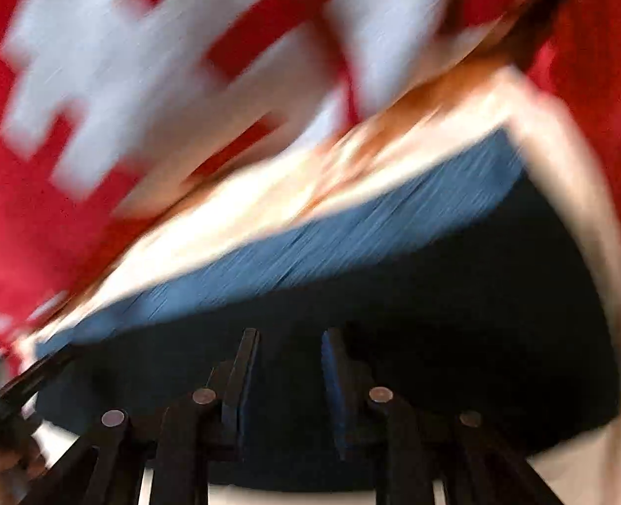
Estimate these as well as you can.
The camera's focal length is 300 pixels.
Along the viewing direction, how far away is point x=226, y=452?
6.7 cm.
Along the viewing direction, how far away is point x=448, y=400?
10.9 cm.
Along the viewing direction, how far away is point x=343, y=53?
12.6 cm.
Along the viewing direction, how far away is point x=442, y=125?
13.8 cm.
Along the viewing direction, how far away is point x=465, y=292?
12.1 cm.
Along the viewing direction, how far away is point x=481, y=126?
13.0 cm.
